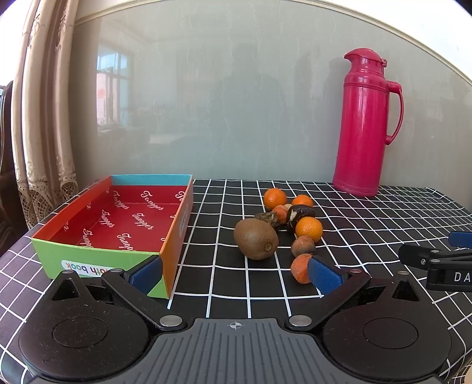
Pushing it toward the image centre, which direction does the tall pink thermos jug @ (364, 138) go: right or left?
left
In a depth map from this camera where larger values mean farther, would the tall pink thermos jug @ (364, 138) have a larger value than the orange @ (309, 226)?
yes
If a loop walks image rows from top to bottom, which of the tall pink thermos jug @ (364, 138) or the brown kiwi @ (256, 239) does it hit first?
the tall pink thermos jug
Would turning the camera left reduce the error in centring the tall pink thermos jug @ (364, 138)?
no
